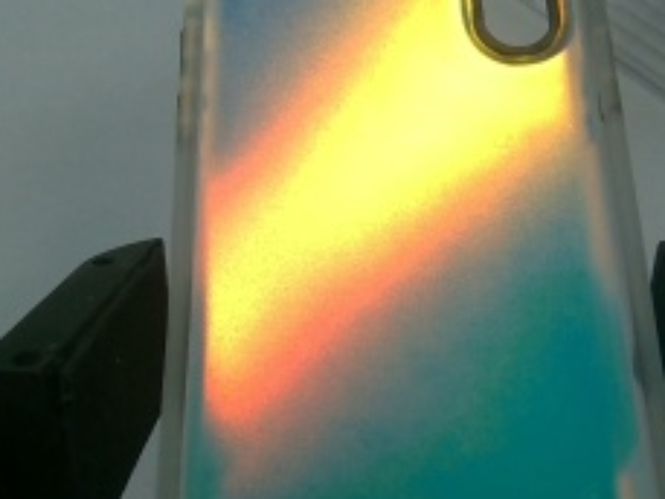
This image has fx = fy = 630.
**What's the distance to the spot at pixel x=585, y=340 from the camera position?**
8.3 cm

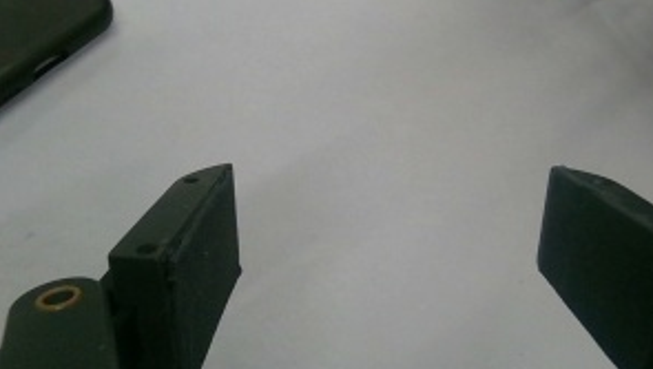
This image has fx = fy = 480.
**What's the distance to the spot at pixel x=280, y=202 from the camera position?**
17.6 cm

